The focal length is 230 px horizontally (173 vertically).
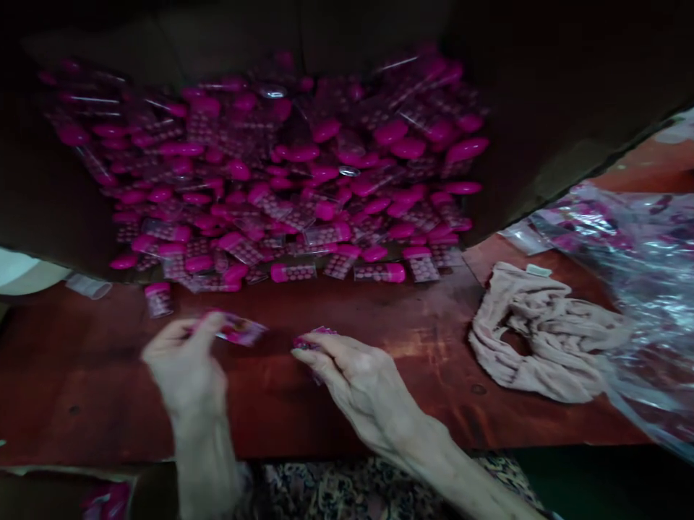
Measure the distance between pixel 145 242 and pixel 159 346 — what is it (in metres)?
0.230

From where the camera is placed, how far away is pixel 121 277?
281 mm

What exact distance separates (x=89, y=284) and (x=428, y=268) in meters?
0.539

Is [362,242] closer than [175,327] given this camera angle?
No

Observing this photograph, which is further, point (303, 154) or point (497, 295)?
point (497, 295)

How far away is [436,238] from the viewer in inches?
14.64

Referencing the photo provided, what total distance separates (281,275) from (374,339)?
16.7 cm

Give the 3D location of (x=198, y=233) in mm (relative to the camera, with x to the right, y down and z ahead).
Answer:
(-241, -59, 327)

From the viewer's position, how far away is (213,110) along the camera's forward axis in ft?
0.818

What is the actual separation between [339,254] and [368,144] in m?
0.204

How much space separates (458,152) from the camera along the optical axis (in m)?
0.305

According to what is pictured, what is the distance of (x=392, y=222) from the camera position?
38.0cm

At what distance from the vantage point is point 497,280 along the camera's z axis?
37.2cm

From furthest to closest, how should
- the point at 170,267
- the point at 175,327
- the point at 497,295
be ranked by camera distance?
the point at 497,295 → the point at 170,267 → the point at 175,327

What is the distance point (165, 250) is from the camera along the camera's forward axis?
296 millimetres

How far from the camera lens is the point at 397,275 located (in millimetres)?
351

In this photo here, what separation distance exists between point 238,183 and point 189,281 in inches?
8.75

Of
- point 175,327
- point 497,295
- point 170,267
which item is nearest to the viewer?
point 175,327

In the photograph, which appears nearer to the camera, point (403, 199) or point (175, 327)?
point (175, 327)

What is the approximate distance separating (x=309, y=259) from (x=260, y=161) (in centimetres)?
21.3

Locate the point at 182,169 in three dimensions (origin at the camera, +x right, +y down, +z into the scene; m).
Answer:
(-0.217, -0.163, 0.261)

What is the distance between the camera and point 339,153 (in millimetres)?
292

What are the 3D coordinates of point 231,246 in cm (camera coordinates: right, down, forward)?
(-16.6, -2.7, 30.0)
